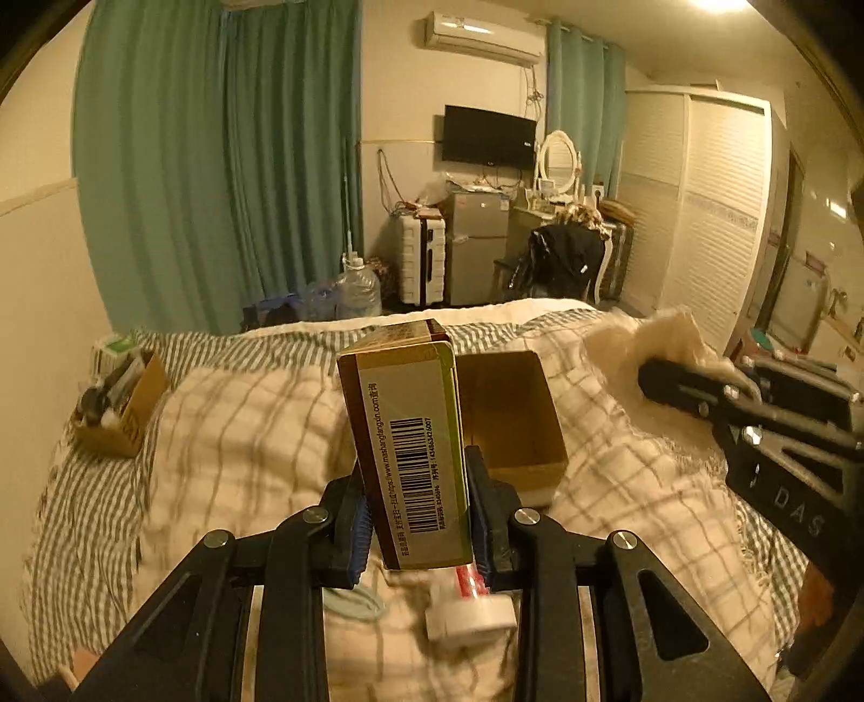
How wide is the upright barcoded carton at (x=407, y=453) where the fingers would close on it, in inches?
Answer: Somewhere near 1.1 inches.
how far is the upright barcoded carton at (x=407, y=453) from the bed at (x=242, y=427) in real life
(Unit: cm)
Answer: Roughly 32.8 centimetres in a straight line.
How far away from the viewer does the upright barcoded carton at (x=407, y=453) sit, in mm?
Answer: Somewhere near 85 millimetres.
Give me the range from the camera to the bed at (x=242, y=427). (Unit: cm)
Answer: Roughly 34.0 centimetres.
